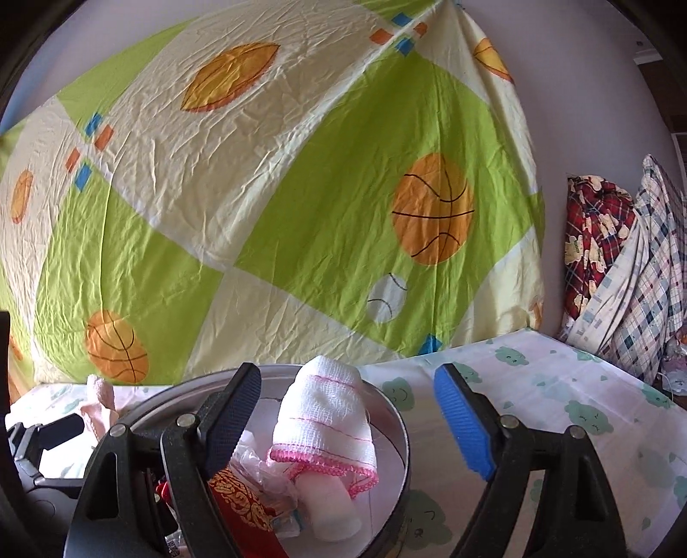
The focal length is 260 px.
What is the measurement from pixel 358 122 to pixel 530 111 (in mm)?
397

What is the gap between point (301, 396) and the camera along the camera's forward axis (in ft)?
0.64

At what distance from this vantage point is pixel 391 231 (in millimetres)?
356

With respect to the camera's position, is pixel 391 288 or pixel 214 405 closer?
pixel 214 405

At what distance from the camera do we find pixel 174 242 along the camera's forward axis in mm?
293

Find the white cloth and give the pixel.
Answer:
[326, 421]

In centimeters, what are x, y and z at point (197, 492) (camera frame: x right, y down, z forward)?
(-3.5, 4.7, 4.2)

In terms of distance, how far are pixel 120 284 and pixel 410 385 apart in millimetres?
438

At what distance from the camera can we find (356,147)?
32.1 centimetres

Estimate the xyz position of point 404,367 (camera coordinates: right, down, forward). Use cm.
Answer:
(8.3, 10.4, 36.6)

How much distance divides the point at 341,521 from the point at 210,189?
0.37 meters

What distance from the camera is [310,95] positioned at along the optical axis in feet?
0.93

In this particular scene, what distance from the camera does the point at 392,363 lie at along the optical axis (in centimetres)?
37.9

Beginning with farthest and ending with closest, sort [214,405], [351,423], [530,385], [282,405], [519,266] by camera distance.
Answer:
[519,266] > [530,385] > [282,405] > [351,423] > [214,405]

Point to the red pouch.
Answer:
(241, 502)

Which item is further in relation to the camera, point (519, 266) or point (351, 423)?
point (519, 266)

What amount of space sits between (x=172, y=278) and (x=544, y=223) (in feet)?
1.96

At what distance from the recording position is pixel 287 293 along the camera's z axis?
1.187 ft

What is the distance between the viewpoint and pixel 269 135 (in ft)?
0.95

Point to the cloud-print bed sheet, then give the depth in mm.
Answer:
[558, 399], 212 mm
